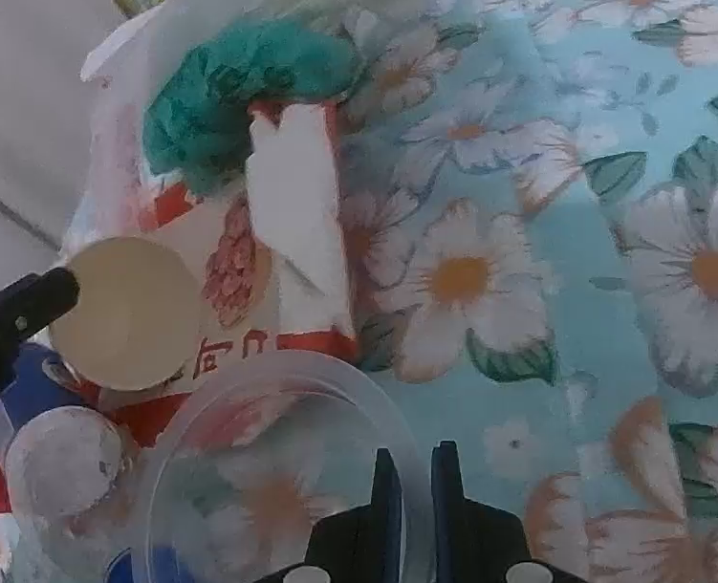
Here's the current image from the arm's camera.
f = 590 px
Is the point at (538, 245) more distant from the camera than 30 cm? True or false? False
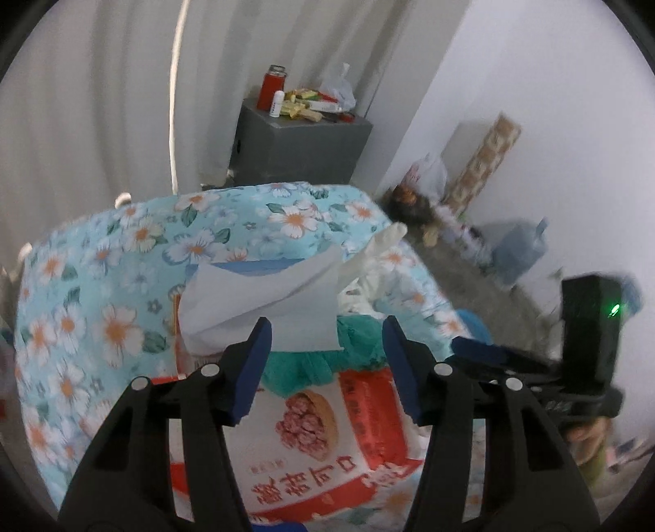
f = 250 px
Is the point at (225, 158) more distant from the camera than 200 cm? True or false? False
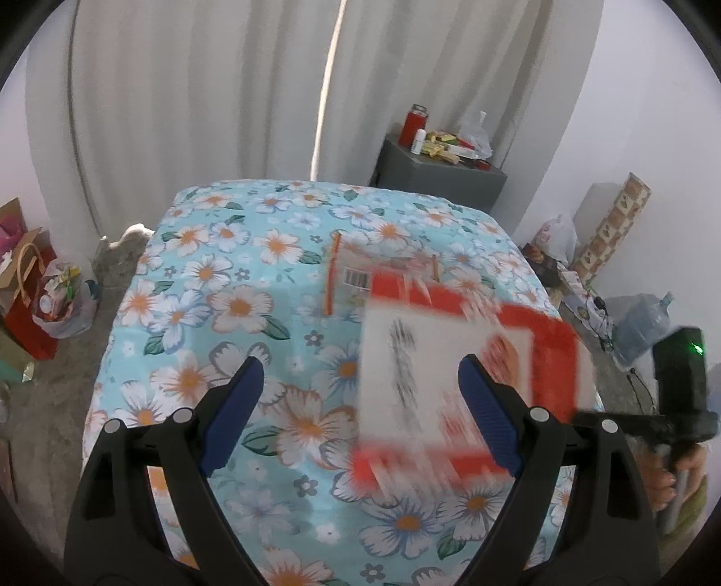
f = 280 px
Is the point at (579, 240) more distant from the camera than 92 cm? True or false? True
